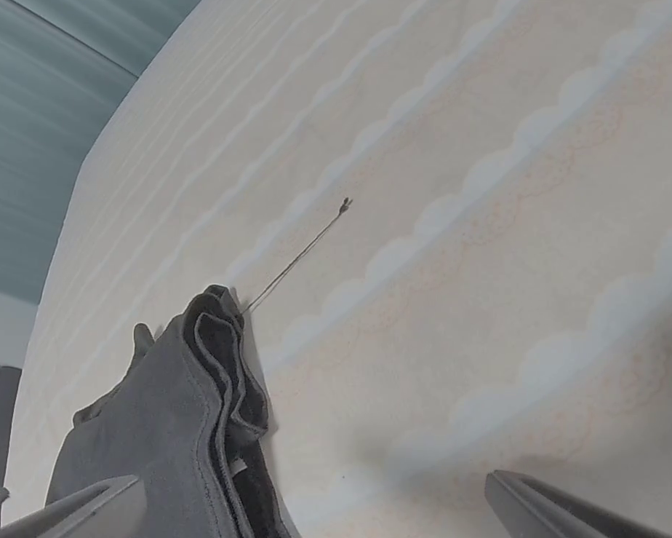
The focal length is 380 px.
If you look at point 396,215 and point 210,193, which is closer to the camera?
point 396,215

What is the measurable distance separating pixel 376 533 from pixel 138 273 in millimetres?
336

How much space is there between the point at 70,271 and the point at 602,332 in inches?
30.94

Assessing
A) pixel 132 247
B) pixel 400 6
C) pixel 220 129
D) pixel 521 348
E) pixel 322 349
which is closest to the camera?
pixel 521 348

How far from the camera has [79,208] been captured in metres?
0.82

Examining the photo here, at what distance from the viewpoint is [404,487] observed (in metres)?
0.12

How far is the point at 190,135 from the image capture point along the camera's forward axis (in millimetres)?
415

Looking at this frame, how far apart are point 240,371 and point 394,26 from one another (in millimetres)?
247

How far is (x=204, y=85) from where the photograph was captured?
0.47 m

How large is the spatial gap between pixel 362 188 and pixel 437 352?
98 mm

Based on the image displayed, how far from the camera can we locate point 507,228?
139 mm

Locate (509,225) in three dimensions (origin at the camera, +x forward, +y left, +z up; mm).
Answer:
(138, -66, 17)

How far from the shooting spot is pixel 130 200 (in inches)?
19.12

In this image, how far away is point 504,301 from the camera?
128mm

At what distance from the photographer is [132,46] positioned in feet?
4.15

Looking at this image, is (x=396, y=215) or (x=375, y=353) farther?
(x=396, y=215)

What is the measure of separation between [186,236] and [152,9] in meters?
1.43

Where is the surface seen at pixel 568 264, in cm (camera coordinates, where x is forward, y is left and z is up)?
(11.9, -8.0, 0.2)

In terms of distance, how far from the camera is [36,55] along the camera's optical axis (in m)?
1.12

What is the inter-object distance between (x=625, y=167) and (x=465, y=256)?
0.07m

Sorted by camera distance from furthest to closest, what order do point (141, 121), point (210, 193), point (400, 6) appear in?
point (141, 121), point (210, 193), point (400, 6)

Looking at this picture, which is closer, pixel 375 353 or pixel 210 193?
pixel 375 353

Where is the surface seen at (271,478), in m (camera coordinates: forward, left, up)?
(0.155, 0.028, -0.095)
